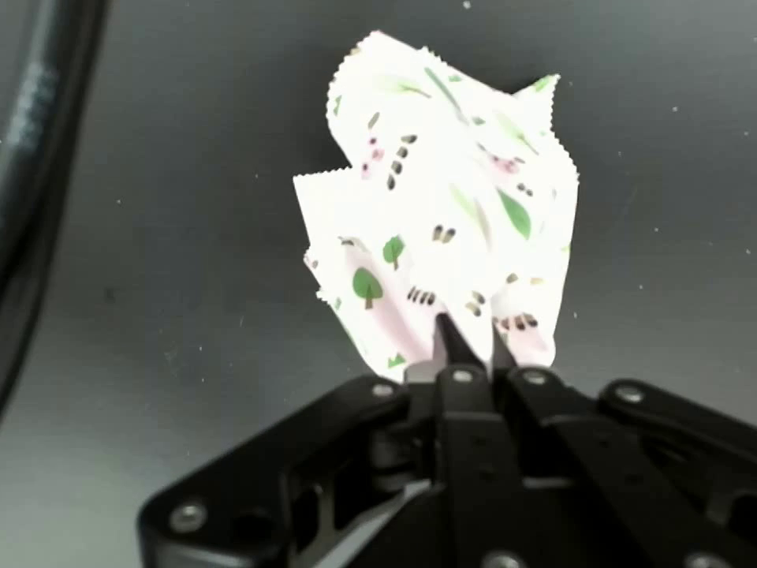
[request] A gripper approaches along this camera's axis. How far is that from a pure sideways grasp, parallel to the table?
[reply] 58 degrees
